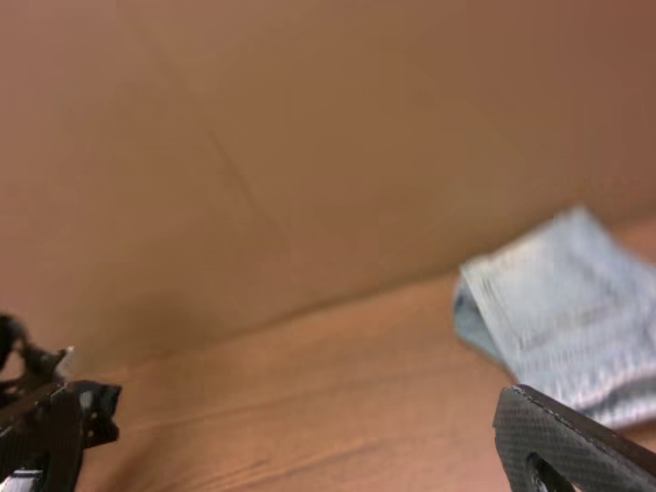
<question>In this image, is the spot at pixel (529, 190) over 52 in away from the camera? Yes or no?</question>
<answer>no</answer>
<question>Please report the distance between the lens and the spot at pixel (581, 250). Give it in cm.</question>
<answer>59.0 cm</answer>
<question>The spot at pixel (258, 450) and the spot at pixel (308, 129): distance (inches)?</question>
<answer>17.7 in</answer>
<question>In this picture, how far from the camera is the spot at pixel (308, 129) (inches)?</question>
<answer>22.1 in</answer>
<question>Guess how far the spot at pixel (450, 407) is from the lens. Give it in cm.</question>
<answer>57.2 cm</answer>
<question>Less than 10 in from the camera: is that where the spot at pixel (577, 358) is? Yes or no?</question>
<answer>no</answer>
